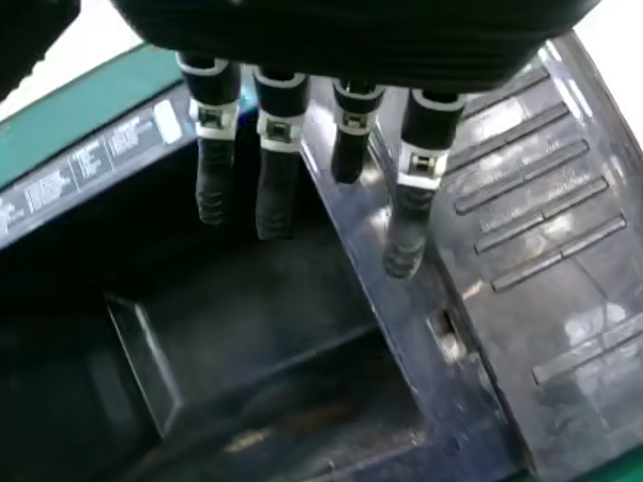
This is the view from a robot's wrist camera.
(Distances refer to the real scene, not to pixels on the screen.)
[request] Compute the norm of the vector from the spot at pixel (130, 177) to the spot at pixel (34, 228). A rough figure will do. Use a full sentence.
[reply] The vector from the spot at pixel (130, 177) to the spot at pixel (34, 228) has a length of 3 inches.
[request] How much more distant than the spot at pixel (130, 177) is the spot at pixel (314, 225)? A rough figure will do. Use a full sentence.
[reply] The spot at pixel (314, 225) sits deeper in the scene than the spot at pixel (130, 177), by 12 inches.
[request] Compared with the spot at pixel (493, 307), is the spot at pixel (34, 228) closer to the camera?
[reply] Nope.
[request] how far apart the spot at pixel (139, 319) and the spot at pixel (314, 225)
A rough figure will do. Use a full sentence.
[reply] Measured in 3D, the distance from the spot at pixel (139, 319) to the spot at pixel (314, 225) is 9 inches.
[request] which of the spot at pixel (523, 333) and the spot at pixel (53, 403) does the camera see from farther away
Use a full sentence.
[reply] Of the spot at pixel (523, 333) and the spot at pixel (53, 403), the one farther from the camera is the spot at pixel (53, 403).
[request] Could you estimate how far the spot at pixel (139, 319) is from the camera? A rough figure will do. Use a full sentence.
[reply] The spot at pixel (139, 319) has a depth from the camera of 24 inches.
